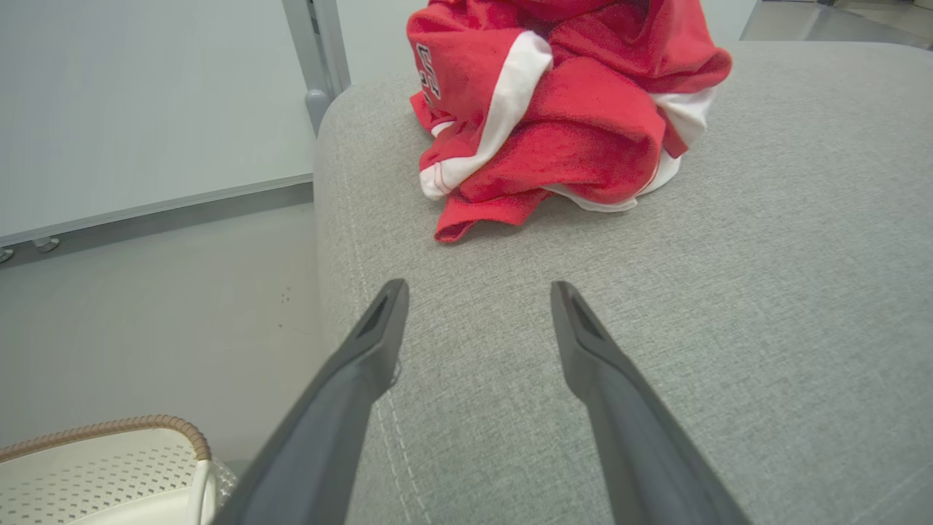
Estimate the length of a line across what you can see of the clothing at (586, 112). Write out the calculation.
True span ≈ 18.8 cm
Edge pixels: (419, 122), (709, 106)
Span in pixels = √((709 - 419)² + (122 - 106)²) = 290 px
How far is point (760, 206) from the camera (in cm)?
21.1
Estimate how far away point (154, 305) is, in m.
0.593
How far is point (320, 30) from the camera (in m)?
0.571
